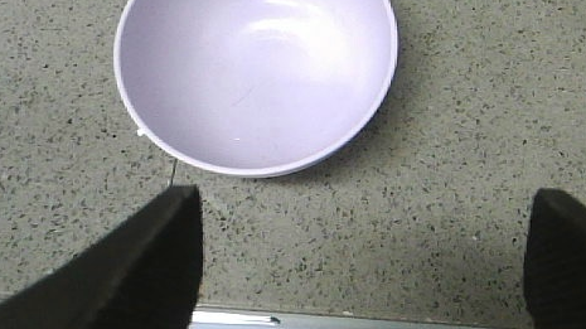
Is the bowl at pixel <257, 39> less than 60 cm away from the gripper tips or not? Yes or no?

Yes

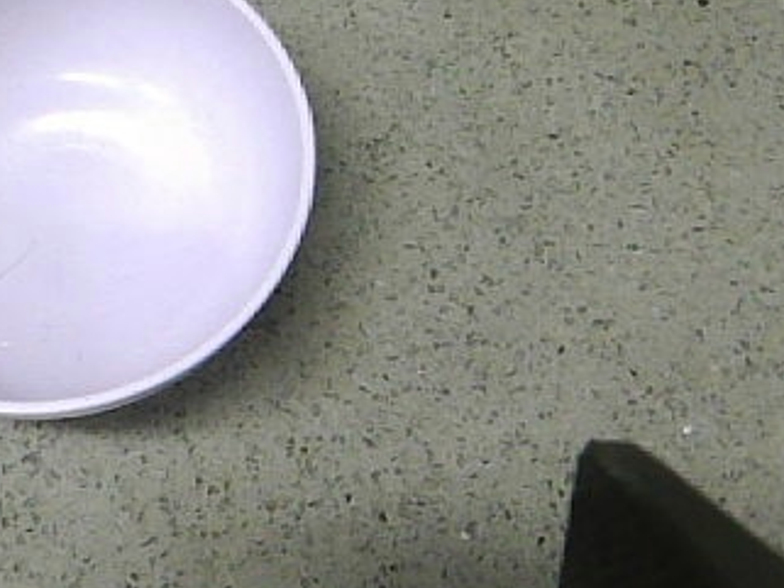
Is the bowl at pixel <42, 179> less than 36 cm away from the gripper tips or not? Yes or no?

Yes

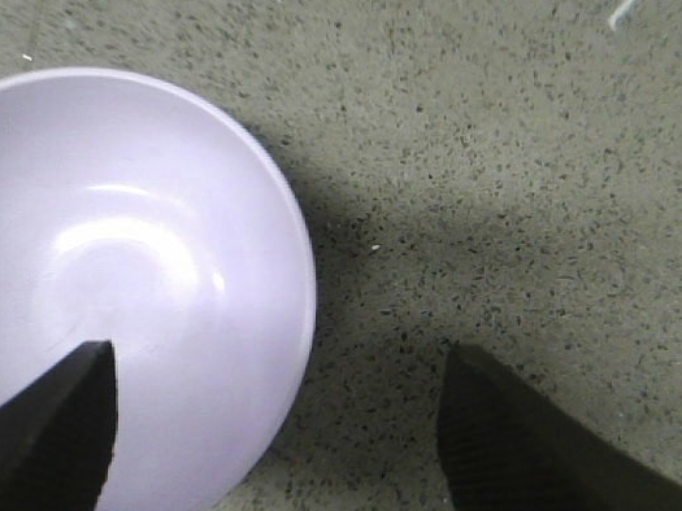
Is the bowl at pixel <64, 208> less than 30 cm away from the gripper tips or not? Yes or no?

Yes

